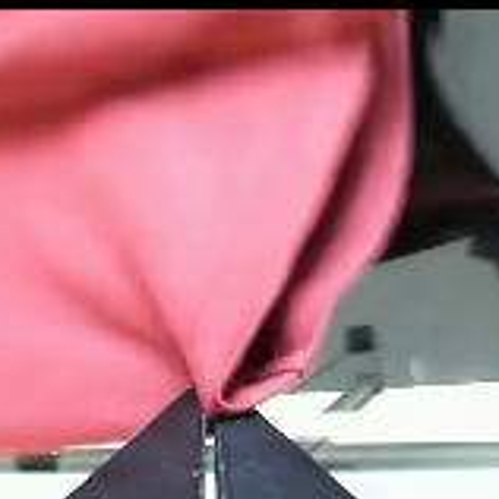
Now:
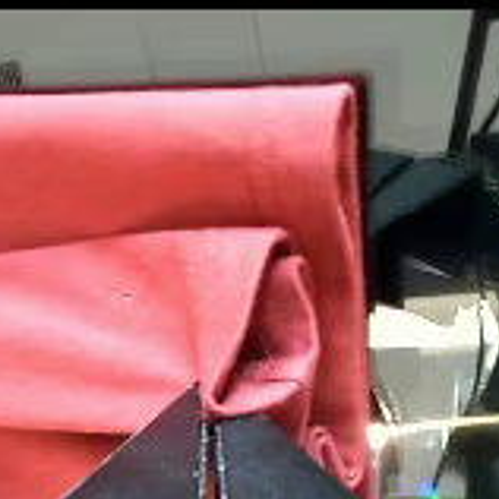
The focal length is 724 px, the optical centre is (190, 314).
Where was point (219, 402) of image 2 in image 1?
moved
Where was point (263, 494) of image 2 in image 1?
on the gripper
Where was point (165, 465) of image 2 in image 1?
on the gripper
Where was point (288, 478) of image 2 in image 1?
on the gripper
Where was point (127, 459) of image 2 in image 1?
on the gripper
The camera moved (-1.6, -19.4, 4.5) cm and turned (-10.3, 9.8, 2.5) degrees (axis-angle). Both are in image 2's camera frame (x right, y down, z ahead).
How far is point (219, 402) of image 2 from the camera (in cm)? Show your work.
In image 1: it moved, so can't triangulate
Depth by eye ≈ 14.9 cm
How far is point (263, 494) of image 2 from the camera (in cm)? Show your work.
In image 1: it moves with the camera, so can't triangulate
Depth by eye ≈ 11.2 cm
